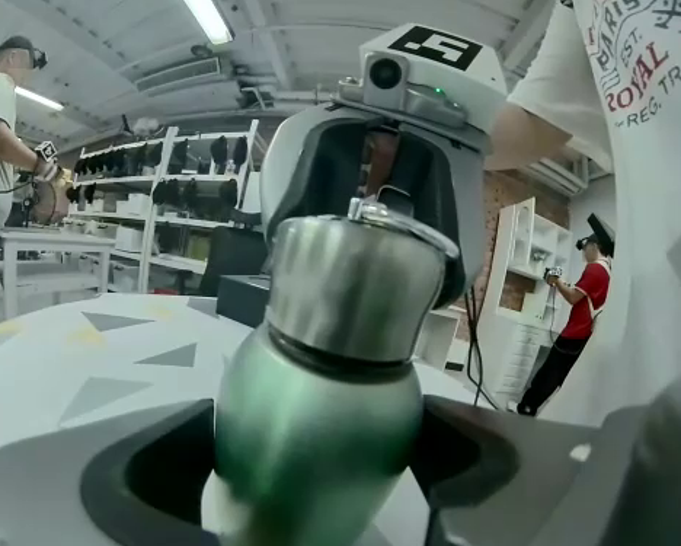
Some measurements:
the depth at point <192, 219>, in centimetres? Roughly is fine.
Looks like 178cm.
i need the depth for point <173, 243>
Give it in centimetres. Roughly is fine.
It's roughly 215cm from the lens.
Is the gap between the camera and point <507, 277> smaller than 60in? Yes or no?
no
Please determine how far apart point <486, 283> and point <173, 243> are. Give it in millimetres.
It comes to 3711mm.
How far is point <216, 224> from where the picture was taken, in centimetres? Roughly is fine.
Point <216, 224> sits about 177cm away.
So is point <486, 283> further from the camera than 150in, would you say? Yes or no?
no
